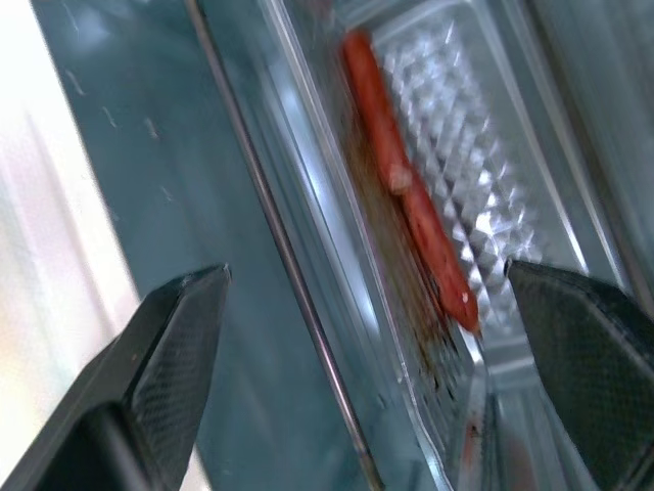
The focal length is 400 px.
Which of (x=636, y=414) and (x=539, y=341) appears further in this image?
(x=539, y=341)

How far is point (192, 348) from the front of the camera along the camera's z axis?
7.7cm

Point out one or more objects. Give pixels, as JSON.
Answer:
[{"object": "tray", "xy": [465, 235]}]

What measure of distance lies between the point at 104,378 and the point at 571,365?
8.2cm

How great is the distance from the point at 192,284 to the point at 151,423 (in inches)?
1.09

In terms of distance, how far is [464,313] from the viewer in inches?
10.45

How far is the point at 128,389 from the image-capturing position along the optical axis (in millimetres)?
59

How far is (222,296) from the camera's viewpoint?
9.7 centimetres

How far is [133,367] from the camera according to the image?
6.2cm

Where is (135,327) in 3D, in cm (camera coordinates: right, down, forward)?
(-3.2, 1.4, 6.9)

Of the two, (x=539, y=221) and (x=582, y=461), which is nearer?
(x=582, y=461)

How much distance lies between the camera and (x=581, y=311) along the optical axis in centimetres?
7.3

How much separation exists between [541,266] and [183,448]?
0.085m

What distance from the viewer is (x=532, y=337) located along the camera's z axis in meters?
0.091

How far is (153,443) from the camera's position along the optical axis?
0.207 feet

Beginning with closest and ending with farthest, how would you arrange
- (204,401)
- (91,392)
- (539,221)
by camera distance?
(91,392) → (204,401) → (539,221)

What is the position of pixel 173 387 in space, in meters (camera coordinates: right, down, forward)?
(-0.025, 0.024, 0.069)

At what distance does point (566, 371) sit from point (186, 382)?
73 mm
